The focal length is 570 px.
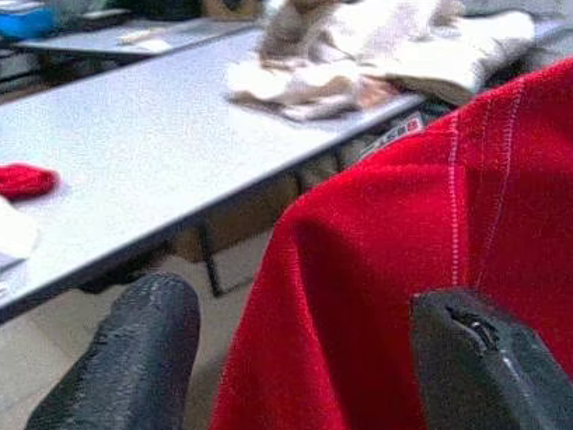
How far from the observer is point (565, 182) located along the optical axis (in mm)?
115

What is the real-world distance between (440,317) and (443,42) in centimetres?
88.0

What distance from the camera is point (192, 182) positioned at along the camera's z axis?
611mm

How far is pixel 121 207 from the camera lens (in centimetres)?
57.3

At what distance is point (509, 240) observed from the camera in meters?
0.115

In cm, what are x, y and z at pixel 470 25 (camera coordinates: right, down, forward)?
(29.9, -30.9, 97.2)

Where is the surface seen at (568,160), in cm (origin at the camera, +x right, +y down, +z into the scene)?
(5.5, -1.1, 11.5)

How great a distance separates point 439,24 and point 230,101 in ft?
1.328

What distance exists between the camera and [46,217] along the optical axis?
1.882ft

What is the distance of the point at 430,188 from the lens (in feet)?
0.389

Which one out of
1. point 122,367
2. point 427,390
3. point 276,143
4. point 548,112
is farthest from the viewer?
point 276,143

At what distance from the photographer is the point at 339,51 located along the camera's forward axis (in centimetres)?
92.9

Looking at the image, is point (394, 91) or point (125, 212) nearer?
point (125, 212)

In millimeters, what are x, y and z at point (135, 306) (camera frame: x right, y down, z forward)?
(-23, 14, 82)

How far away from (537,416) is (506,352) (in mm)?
11

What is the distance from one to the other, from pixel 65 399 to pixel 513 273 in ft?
0.292

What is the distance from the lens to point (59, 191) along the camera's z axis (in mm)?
631

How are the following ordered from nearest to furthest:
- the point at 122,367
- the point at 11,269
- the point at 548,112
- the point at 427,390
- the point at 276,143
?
the point at 122,367
the point at 427,390
the point at 548,112
the point at 11,269
the point at 276,143

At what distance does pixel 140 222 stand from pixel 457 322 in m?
0.485

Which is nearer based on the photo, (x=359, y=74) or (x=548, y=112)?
(x=548, y=112)

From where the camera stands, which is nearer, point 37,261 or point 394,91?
point 37,261

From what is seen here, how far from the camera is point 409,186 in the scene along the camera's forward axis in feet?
0.394

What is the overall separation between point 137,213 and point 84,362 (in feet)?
1.646
